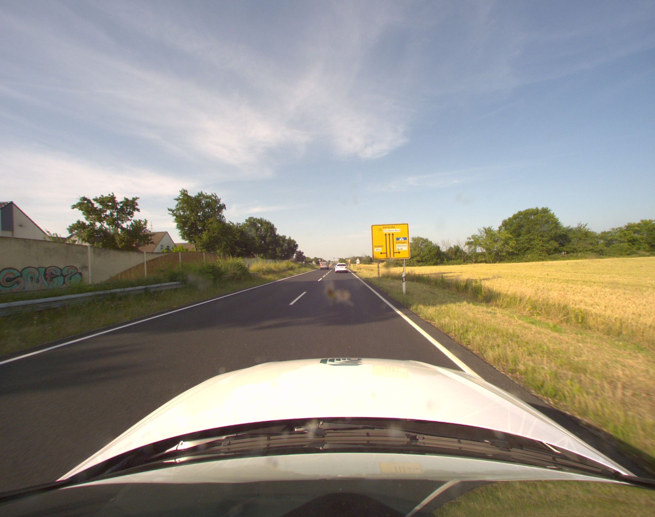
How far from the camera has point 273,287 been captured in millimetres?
16656

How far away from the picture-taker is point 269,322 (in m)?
6.58

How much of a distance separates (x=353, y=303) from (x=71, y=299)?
861 centimetres

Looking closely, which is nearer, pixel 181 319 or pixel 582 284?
pixel 181 319

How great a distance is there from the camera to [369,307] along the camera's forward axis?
8420 mm

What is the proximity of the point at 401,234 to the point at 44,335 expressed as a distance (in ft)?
73.3

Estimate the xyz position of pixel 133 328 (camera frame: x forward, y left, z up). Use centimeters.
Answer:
(644, 473, -168)

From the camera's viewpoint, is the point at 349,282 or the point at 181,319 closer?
the point at 181,319

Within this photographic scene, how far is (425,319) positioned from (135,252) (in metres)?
29.7

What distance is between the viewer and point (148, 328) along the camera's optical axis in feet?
20.7

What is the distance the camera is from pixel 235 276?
19.3 metres

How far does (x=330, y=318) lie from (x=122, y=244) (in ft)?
98.8

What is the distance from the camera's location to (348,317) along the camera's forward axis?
6.98m

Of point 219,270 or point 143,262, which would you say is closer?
point 219,270

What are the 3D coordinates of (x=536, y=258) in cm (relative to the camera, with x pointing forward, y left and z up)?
(6337, -5332, -3)

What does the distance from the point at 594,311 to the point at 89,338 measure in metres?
12.7

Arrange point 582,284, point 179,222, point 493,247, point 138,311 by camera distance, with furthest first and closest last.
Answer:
point 493,247
point 179,222
point 582,284
point 138,311

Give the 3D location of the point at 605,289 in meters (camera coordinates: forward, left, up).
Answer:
(11.18, -12.69, -1.42)

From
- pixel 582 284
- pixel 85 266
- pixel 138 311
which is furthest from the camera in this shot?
pixel 85 266

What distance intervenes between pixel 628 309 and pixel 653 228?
99.2 meters

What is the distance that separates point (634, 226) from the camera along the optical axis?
72.4 m

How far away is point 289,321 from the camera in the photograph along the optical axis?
683cm

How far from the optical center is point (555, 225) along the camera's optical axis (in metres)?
68.5
